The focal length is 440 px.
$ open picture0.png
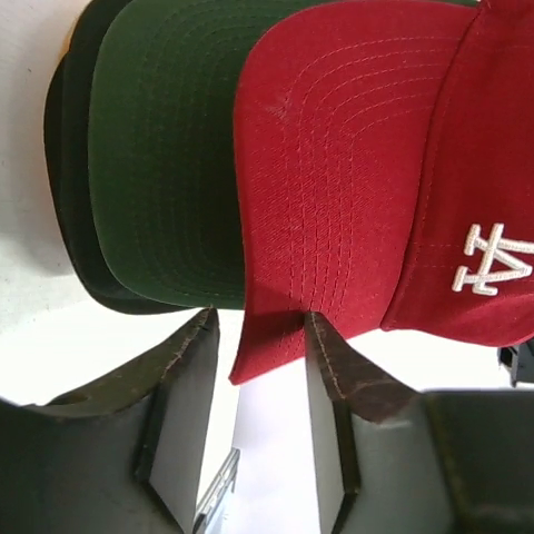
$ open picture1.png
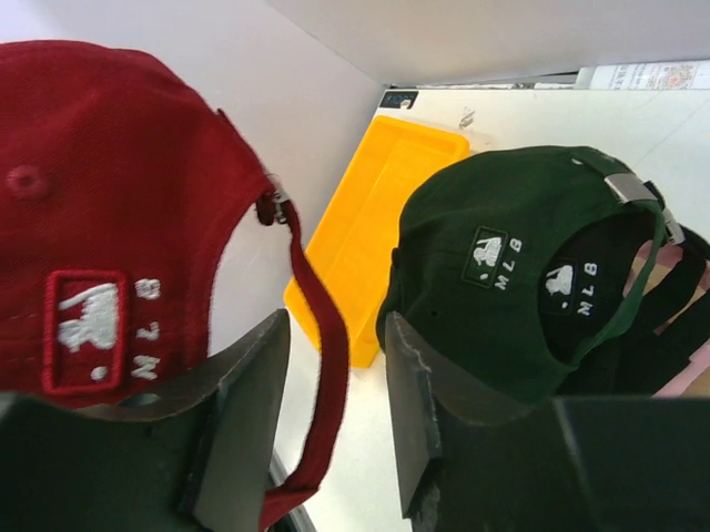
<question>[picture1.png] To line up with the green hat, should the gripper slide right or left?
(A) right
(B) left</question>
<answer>(A)</answer>
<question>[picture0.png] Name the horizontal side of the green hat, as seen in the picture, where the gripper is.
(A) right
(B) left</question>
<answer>(A)</answer>
